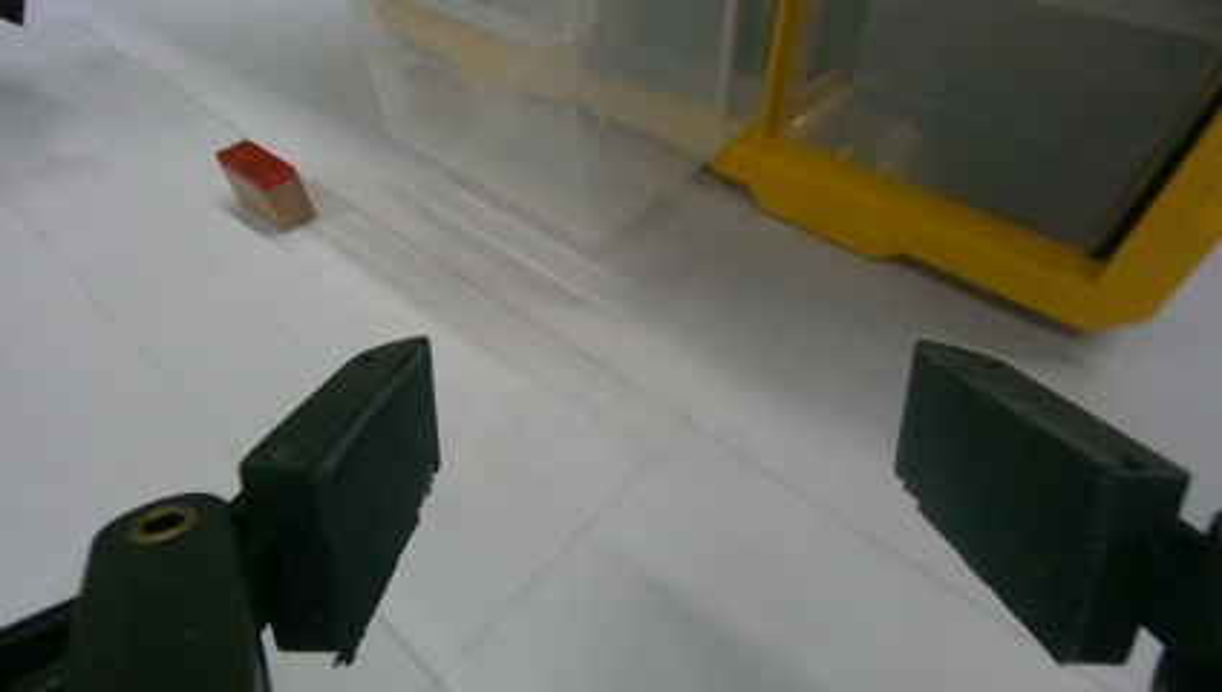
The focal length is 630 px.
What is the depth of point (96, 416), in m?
0.190
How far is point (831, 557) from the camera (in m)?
0.159
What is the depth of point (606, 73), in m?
0.163
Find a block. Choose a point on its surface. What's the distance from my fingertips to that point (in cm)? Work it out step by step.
Where the fingertips would meet: at (659, 381), depth: about 11.2 cm
Block: at (266, 180), depth: about 23.4 cm
Ahead = object depth - fingertip depth = 23.4 - 11.2 = 12.2 cm
Right of the fingertips: about -13.8 cm
Down from the fingertips: about -6.8 cm
Total distance = sqrt(ahead^2 + right^2 + down^2) = sqrt(12.2^2 + (-13.8)^2 + (-6.8)^2) = 19.6 cm
